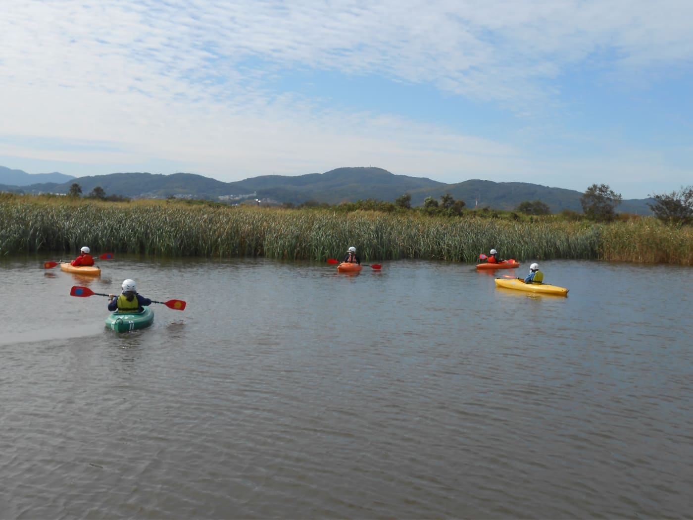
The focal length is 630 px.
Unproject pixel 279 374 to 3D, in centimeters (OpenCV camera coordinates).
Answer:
(-91, 156, 867)

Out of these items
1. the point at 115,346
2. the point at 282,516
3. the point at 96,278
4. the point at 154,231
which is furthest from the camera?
the point at 154,231

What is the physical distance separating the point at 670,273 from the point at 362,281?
12045mm

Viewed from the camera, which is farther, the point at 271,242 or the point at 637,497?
the point at 271,242

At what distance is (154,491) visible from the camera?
17.2 feet

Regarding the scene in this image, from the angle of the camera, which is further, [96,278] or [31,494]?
[96,278]

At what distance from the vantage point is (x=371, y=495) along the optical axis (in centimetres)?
530

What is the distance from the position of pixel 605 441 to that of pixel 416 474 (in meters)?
2.25

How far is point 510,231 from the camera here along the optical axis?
94.1 feet

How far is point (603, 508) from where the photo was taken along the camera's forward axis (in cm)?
518

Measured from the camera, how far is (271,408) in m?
7.27

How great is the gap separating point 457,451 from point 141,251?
20631 mm

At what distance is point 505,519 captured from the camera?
498 centimetres

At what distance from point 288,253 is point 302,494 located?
63.5 ft

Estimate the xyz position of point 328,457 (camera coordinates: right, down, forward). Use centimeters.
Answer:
(-17, 187, 600)

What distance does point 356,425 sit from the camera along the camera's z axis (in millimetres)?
6863

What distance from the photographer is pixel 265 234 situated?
83.7 ft

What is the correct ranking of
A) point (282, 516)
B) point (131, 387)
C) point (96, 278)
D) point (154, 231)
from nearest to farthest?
1. point (282, 516)
2. point (131, 387)
3. point (96, 278)
4. point (154, 231)

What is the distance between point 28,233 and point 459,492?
22.0 metres

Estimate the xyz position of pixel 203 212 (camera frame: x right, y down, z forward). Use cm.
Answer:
(-629, -210, 2791)

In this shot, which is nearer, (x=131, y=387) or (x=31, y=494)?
(x=31, y=494)

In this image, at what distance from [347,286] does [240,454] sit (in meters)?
12.2

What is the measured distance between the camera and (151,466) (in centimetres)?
570
